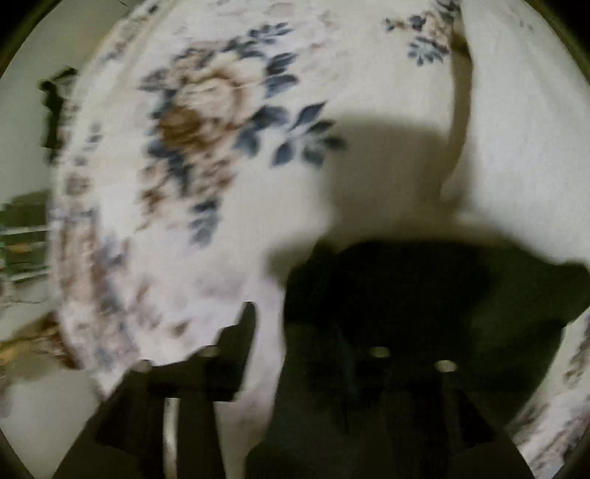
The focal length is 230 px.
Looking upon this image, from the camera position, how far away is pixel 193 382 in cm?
6.5

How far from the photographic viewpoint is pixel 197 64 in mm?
129

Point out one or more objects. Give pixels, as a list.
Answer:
- floral bedsheet (221, 220)
